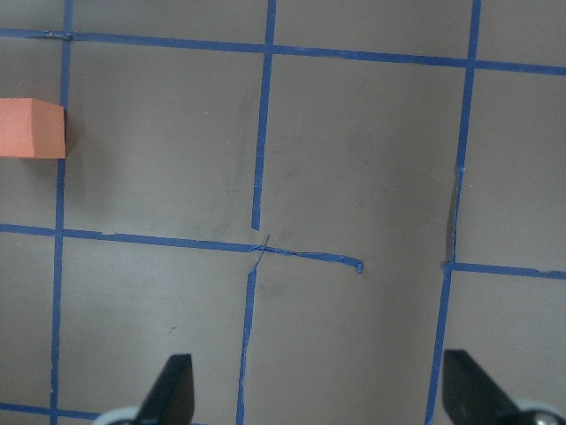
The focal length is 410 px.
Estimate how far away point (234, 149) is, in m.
0.490
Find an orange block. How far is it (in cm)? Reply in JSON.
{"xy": [32, 123], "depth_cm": 43.9}
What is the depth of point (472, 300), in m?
0.497
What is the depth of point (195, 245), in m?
0.503
